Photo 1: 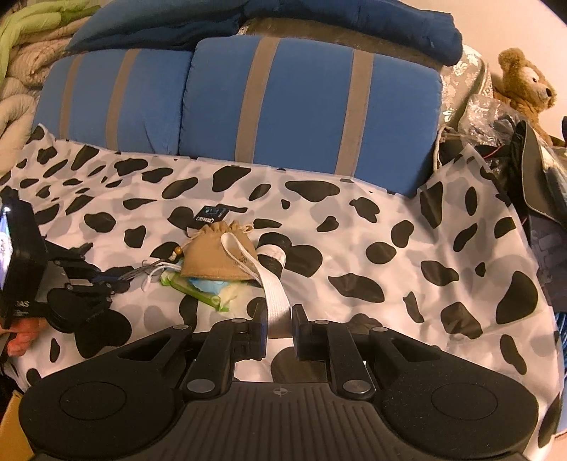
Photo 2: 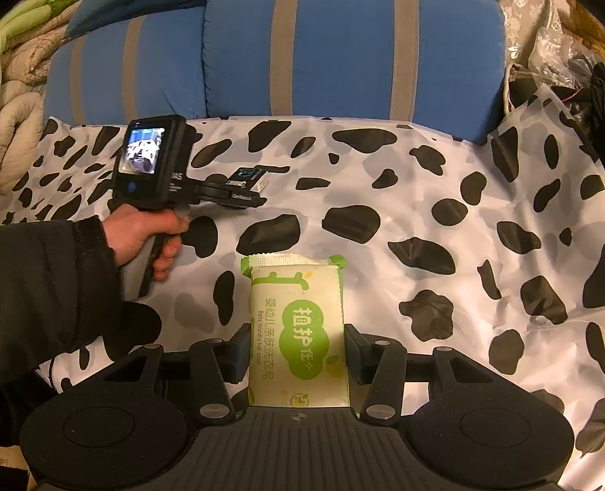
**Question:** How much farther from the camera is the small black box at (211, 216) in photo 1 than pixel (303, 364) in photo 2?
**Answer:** 31.1 centimetres

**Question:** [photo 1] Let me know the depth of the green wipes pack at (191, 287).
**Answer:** Approx. 32.3 centimetres

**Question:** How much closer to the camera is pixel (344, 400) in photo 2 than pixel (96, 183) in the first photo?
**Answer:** 41.3 centimetres

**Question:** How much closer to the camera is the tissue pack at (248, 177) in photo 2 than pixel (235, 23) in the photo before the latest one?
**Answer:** 7.5 centimetres

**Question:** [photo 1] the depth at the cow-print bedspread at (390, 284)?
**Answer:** Approx. 37.0 centimetres

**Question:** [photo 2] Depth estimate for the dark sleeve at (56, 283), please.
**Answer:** Approx. 17.0 centimetres

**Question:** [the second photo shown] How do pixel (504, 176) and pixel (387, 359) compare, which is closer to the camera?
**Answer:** Pixel (387, 359)

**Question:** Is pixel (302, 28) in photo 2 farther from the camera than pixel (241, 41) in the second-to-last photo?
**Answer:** No

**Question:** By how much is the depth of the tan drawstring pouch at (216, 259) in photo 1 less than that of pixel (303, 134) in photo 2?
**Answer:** 15.3 centimetres

